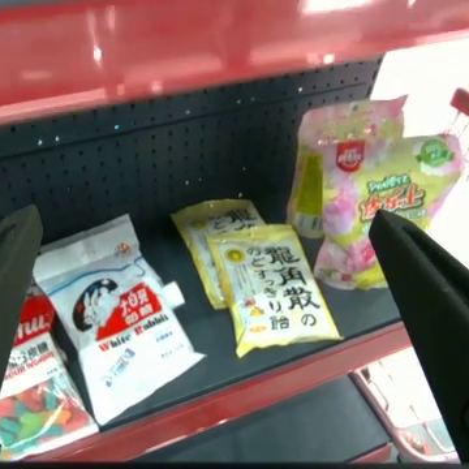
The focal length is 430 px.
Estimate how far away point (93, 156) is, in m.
0.574
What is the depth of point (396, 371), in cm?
90.1
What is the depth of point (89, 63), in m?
0.173
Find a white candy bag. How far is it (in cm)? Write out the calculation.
Pixel: (97, 279)
Endpoints: (71, 242), (152, 392)
Apparent size = sqrt((152 - 71)**2 + (392 - 242)**2) = 170 px
True size ~ 21.5 cm
Distance from the camera = focal length * true size / apparent size = 430 * 21.5 / 170 = 54.4 cm
